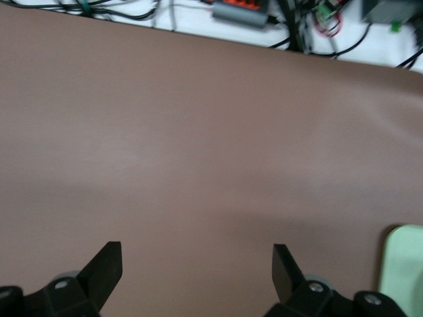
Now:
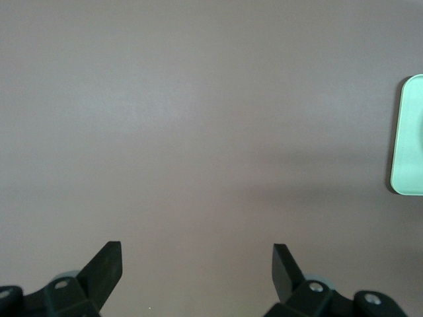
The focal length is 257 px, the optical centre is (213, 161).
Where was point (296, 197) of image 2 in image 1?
out of view
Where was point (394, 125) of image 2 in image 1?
[379, 283]
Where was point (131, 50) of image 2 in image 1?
[45, 142]
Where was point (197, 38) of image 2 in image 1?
[134, 139]
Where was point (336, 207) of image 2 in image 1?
out of view
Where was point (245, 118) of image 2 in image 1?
[183, 251]
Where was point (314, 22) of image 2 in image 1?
[283, 140]
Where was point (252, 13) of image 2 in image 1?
[207, 119]
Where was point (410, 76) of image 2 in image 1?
[398, 223]
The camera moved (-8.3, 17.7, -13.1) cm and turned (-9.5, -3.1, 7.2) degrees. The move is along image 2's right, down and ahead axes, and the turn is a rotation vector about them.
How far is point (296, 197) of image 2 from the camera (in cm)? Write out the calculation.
Match in image 1: out of view, so can't triangulate
Depth: about 59.6 cm
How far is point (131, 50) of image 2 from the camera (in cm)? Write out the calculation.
Match in image 1: (45, 142)
Lens distortion: small
Without the rotation = (45, 142) rotated by (9.5, 3.1, -7.2) degrees = (58, 120)
Shift in x = 58 - 131 = -73 px
Pixels from centre = 58 - 213 = -155 px
Depth = (focal length * move right - pixels from centre * move ahead) / shift = (257 * (-8.3) - (-155) * (-13.1)) / (-73) = (-2133.1 - 2030.5) / (-73) = -4163.6 / (-73) = 57.0 cm
